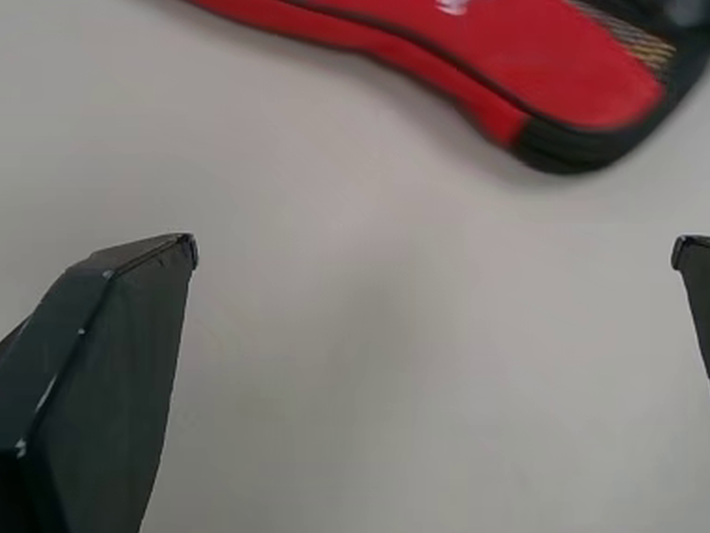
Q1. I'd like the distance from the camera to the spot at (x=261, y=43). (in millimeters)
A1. 242 millimeters

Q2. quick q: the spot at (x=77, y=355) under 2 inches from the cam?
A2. no

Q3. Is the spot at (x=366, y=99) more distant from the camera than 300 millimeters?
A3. no

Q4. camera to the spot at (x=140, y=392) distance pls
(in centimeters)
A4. 8.2 centimeters

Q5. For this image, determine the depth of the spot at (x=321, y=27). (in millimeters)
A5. 230 millimeters

